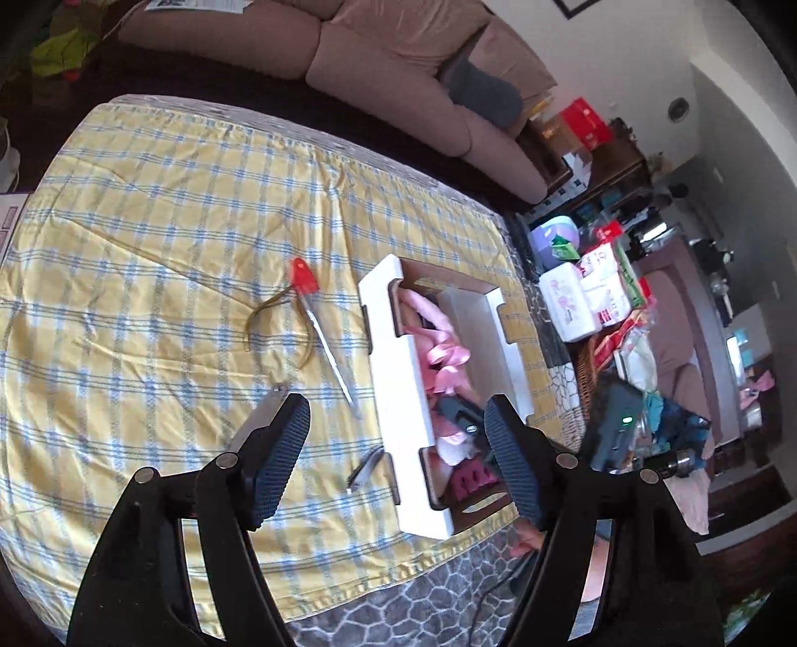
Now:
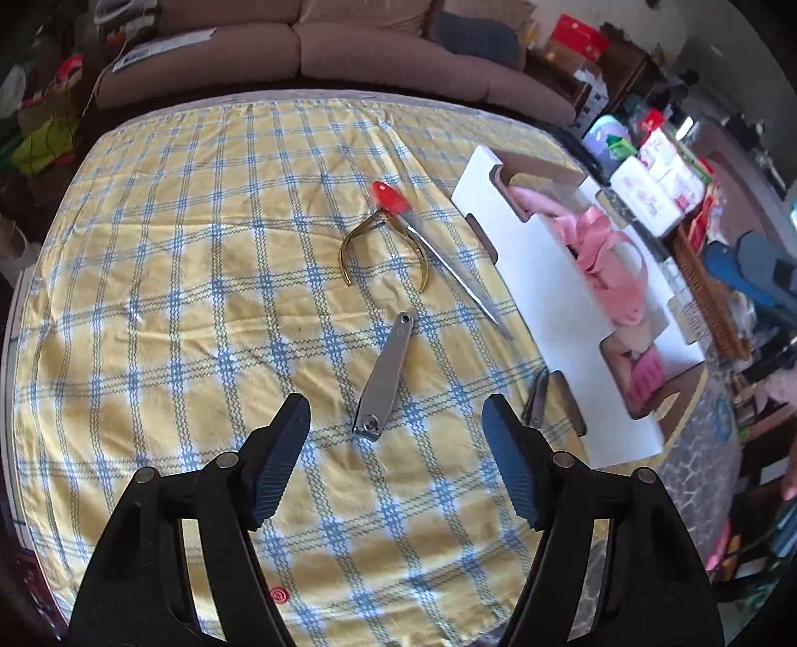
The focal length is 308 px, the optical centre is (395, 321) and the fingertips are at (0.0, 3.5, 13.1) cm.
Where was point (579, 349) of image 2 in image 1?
[406, 446]
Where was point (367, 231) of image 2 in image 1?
[274, 305]
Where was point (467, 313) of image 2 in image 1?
[329, 393]
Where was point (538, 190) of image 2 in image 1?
[437, 297]
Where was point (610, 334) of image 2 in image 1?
[430, 445]
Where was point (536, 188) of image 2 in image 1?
[437, 293]
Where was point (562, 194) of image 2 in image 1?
[459, 303]
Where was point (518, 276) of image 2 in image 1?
[381, 373]
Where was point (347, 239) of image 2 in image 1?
[257, 309]
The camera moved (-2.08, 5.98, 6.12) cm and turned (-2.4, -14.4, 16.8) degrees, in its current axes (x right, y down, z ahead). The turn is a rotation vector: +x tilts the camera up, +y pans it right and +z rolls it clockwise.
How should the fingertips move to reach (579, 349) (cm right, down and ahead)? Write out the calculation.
Same point in image 1: (406, 446)
Lens distortion: too large to triangulate
Depth by eye ≈ 16.8 cm
Right of the camera ≈ 11.5 cm
Down from the camera ≈ 1.8 cm
Offset = (right, down, depth) - fingertips = (11.5, 1.8, 16.8) - (0.0, 3.5, 13.1) = (11.5, -1.7, 3.7) cm
Would closing now pinch that exact spot? no
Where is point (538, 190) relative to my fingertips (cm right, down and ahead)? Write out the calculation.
Same point in image 1: (437, 297)
Lens distortion: too large to triangulate
Depth by eye ≈ 26.9 cm
Right of the camera ≈ 14.5 cm
Down from the camera ≈ -13.2 cm
Offset = (right, down, depth) - fingertips = (14.5, -13.2, 26.9) - (0.0, 3.5, 13.1) = (14.5, -16.7, 13.8) cm
Would closing now pinch that exact spot? no
